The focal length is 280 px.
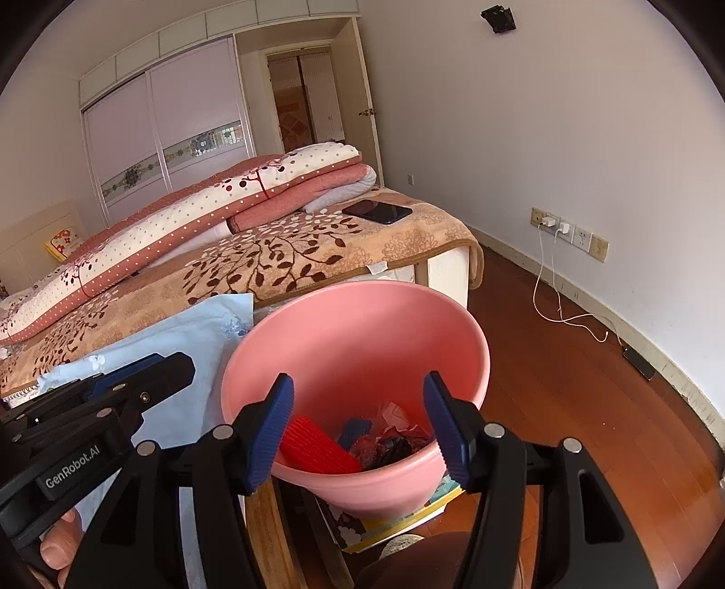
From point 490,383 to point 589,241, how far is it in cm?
70.2

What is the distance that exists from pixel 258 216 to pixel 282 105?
10.227 ft

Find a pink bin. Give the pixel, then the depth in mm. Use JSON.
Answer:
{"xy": [363, 345], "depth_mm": 336}

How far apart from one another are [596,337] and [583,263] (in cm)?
30.7

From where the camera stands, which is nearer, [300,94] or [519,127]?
[519,127]

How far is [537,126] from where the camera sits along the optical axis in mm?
812

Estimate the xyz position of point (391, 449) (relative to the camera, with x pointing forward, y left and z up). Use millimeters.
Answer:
(290, -36, -162)

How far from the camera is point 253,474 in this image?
0.069 metres

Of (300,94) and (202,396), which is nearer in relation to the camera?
(202,396)

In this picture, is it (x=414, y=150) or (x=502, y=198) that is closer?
(x=502, y=198)

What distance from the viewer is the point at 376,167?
2429mm

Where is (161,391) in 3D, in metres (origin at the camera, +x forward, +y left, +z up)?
(0.105, 0.095, -0.040)

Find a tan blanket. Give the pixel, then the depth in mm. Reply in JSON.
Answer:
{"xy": [272, 258], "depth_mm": 461}

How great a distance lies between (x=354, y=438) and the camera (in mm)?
355

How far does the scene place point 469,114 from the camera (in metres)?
1.154

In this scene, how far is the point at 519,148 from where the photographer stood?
96.8cm

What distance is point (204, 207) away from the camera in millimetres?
540

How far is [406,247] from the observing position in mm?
474

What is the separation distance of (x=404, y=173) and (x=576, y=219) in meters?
1.597
